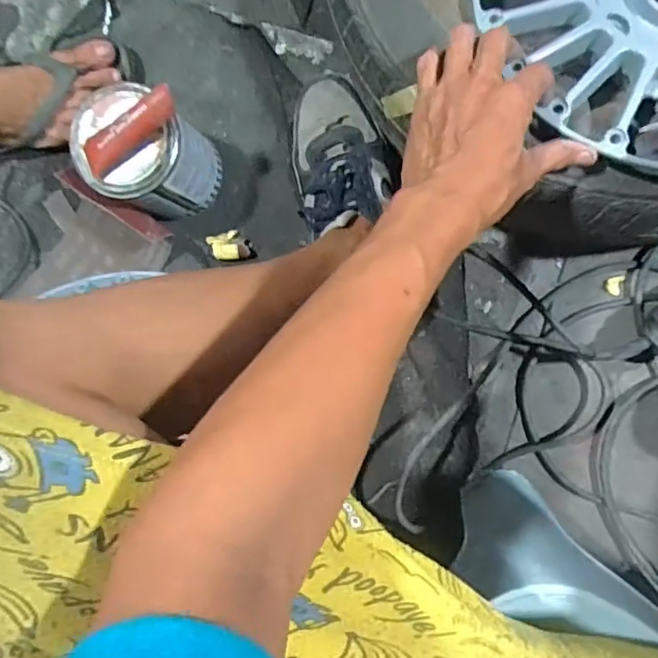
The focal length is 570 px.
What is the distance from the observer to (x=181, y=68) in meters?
0.642

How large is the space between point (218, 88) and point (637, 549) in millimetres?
670

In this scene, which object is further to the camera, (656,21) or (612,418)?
(612,418)

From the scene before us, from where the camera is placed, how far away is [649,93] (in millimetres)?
419

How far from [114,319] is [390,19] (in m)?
0.319

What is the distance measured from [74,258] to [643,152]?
0.583m

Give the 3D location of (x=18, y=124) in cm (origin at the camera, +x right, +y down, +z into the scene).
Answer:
(-34.2, -22.5, 62.4)

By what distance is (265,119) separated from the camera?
63.3 centimetres

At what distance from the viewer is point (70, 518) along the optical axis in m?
0.229

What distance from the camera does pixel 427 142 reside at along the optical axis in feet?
1.211

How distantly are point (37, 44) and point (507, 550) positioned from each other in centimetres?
73.1

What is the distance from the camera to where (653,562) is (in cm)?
58.9

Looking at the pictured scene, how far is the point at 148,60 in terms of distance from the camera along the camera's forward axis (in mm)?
642

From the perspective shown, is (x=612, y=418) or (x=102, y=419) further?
(x=612, y=418)

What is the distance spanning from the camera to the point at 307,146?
576 mm

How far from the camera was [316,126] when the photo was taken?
571 mm

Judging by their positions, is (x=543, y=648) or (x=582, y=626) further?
(x=582, y=626)

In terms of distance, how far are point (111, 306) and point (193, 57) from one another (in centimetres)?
44.2

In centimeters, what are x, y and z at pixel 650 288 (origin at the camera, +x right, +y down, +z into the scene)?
(33.0, -4.1, 58.1)

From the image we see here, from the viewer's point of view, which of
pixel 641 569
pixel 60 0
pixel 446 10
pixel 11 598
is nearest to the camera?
pixel 11 598

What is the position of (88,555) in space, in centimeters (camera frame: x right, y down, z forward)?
(-9.8, 9.2, 23.1)

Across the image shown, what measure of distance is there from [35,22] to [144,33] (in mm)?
135

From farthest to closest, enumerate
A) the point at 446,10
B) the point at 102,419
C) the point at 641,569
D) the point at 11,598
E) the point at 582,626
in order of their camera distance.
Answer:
1. the point at 641,569
2. the point at 446,10
3. the point at 582,626
4. the point at 102,419
5. the point at 11,598
